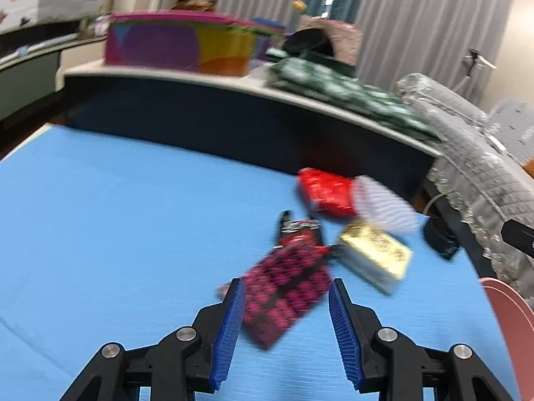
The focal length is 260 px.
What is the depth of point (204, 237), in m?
0.22
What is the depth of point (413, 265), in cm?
27.2
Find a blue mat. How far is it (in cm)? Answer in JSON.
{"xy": [98, 240], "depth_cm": 18.0}
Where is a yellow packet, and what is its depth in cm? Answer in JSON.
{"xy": [375, 255], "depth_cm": 22.6}
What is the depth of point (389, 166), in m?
0.33
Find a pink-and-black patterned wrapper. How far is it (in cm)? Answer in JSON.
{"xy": [284, 295], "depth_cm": 18.2}
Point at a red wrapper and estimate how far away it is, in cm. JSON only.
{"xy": [324, 192], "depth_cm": 28.4}
